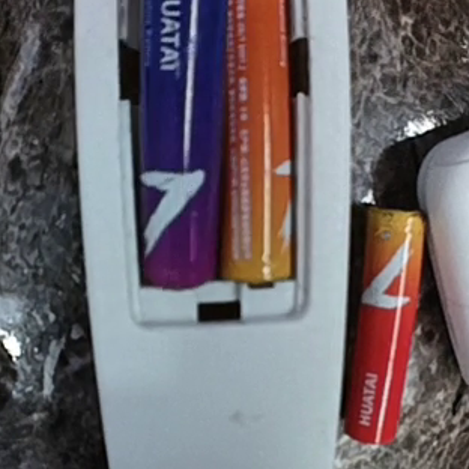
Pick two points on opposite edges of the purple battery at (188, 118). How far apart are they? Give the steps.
Physical size ~ 1.0 cm
Edges: (141, 117), (224, 119)
Size in the image = sqrt((224 - 141)**2 + (119 - 117)**2) = 83 px
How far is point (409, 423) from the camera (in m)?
0.10
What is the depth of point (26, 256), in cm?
8.4
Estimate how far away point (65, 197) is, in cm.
8.2
